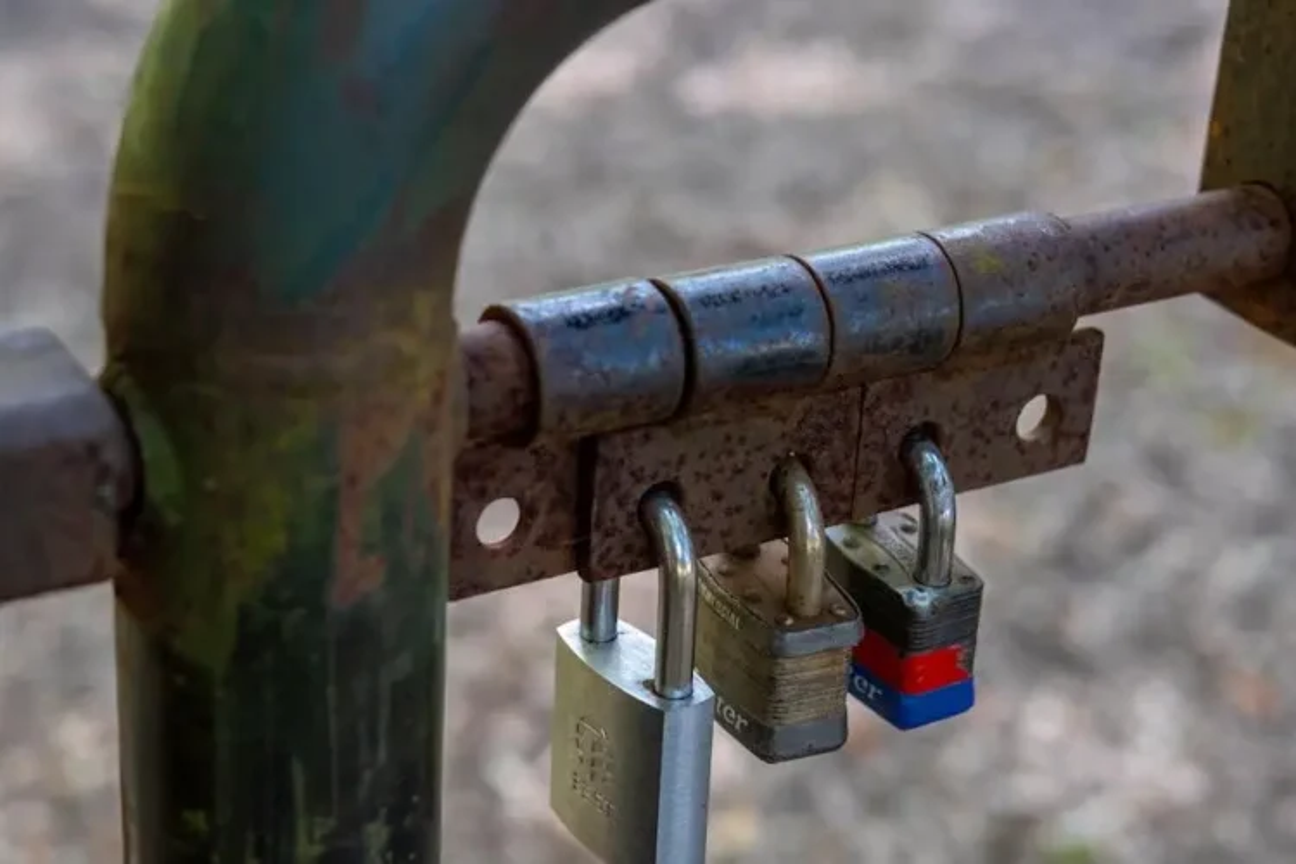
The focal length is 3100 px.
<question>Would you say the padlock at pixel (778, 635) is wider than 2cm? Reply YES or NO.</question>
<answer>YES</answer>
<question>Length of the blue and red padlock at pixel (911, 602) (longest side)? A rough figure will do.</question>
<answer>7cm</answer>
